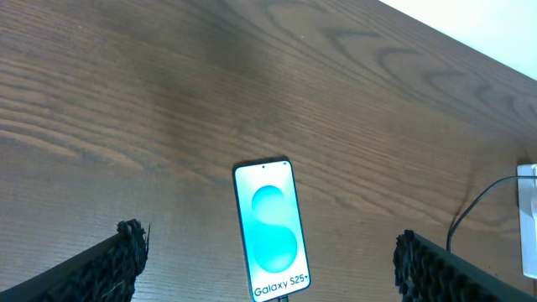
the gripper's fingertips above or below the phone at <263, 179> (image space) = below
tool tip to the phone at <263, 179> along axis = 21 cm
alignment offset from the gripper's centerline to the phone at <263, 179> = 1 cm to the left / 10 cm down
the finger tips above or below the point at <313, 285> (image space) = above
